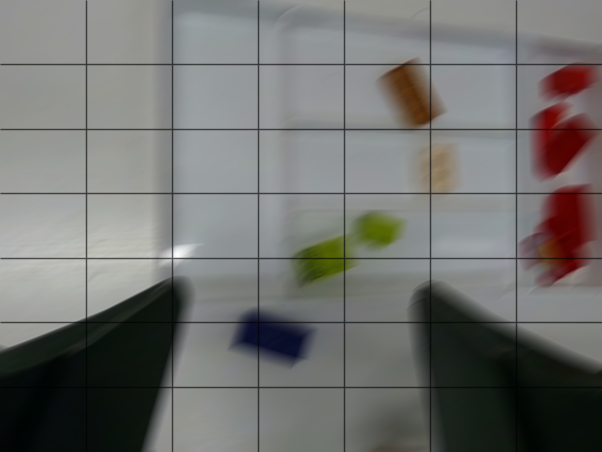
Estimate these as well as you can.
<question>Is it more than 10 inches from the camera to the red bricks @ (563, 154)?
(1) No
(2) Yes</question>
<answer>(2)</answer>
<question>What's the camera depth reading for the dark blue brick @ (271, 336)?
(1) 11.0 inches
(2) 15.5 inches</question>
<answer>(2)</answer>
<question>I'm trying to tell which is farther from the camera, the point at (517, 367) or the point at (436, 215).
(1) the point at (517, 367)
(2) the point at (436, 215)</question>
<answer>(2)</answer>
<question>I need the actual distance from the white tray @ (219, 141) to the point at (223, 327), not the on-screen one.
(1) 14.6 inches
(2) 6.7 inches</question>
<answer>(2)</answer>
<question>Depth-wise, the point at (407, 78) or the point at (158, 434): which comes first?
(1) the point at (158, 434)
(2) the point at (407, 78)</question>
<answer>(1)</answer>
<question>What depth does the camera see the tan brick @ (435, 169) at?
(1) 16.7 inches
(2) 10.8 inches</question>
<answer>(1)</answer>
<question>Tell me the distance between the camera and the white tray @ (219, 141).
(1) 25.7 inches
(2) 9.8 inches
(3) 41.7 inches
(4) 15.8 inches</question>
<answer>(4)</answer>
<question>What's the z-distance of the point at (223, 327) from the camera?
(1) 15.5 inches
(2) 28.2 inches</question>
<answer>(1)</answer>
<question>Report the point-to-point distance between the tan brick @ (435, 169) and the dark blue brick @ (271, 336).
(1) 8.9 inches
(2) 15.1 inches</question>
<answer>(1)</answer>
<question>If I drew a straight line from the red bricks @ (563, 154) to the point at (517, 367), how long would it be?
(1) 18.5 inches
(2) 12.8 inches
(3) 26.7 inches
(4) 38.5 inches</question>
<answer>(1)</answer>
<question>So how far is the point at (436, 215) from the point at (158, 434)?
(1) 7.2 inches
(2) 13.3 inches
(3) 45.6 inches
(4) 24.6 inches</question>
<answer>(2)</answer>
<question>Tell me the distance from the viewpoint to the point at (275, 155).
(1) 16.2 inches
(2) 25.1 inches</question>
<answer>(1)</answer>
